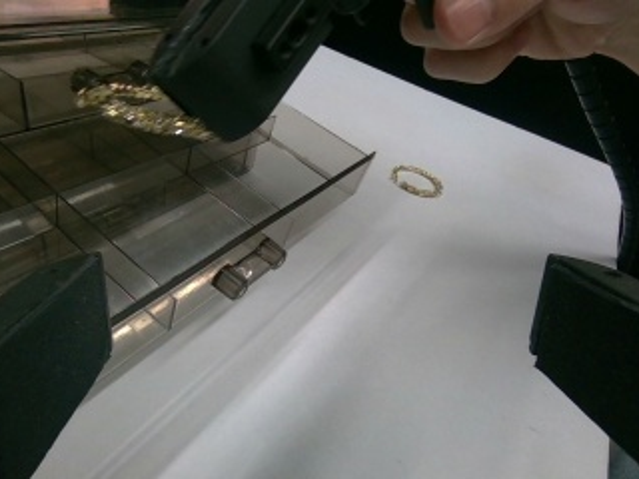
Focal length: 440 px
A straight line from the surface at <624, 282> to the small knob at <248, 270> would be 4.8 inches long.
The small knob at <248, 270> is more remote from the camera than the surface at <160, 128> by 2.8 inches.
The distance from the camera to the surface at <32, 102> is 5.8 inches.
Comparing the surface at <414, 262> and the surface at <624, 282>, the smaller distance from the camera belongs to the surface at <624, 282>.
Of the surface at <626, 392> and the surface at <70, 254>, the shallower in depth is the surface at <626, 392>.
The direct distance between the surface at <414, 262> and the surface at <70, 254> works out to 7.8 inches.
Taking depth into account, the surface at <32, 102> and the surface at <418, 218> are 10.0 inches apart.
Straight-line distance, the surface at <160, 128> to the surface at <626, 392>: 3.9 inches.
